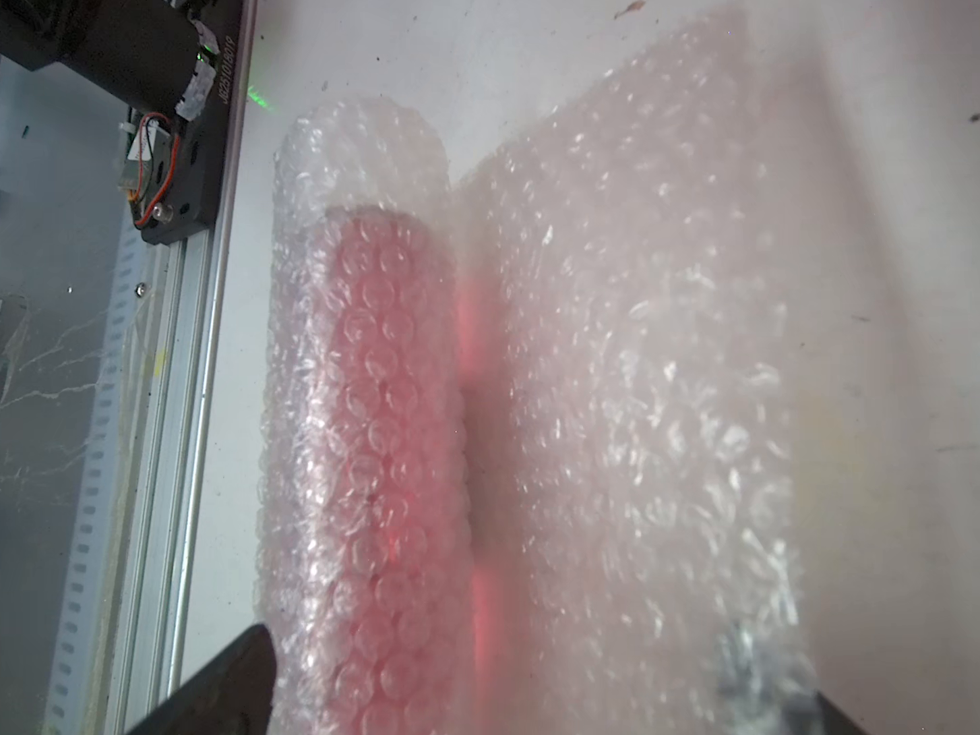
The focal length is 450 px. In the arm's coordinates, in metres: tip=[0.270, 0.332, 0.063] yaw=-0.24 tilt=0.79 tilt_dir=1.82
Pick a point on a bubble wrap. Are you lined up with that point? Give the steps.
Bubble wrap: at (364, 541)
Going straight down, the gripper lands at: (577, 600)
Offset right in the image ≈ -0.043 m
Offset up in the image ≈ 0.018 m
Image right, in the arm's axes = (cos(yaw), sin(yaw)) = (cos(-0.24), sin(-0.24)) = (0.971, -0.238)
Image up, in the arm's axes = (-sin(yaw), cos(yaw)) = (0.238, 0.971)
Move = offset right × image right + offset up × image up = -0.043 × (0.971, -0.238) + 0.018 × (0.238, 0.971) = (-0.037, 0.028) m
Target = tip + move = (0.270, 0.332) + (-0.037, 0.028) = (0.233, 0.360) m
Distance to move = √((-0.037)² + 0.028²) = 0.046 m
Lined up (within 0.02 m)? 0.046 ≥ 0.02, so no
